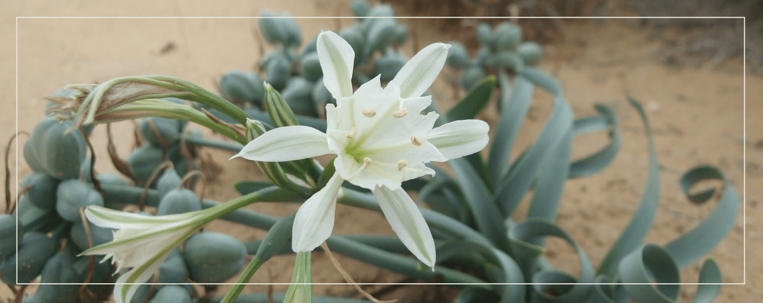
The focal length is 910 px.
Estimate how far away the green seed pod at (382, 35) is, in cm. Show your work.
Edges: (394, 20), (364, 55)
True span ≈ 2.9 cm
Apparent span = √((394 - 364)² + (55 - 20)²) = 46 px
Distance = focal length · true span / apparent span = 910 · 2.9 / 46 = 57.4 cm
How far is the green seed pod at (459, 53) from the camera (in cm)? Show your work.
Edges: (457, 42), (457, 68)
True span ≈ 2.0 cm
Apparent span = 68 - 42 = 26 px
Distance = focal length · true span / apparent span = 910 · 2.0 / 26 = 70.0 cm
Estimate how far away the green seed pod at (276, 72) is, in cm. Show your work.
Edges: (278, 54), (278, 90)
True span ≈ 2.3 cm
Apparent span = 90 - 54 = 36 px
Distance = focal length · true span / apparent span = 910 · 2.3 / 36 = 58.1 cm
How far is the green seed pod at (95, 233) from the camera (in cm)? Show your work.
Edges: (70, 231), (111, 240)
True span ≈ 2.0 cm
Apparent span = √((111 - 70)² + (240 - 231)²) = 42 px
Distance = focal length · true span / apparent span = 910 · 2.0 / 42 = 43.3 cm
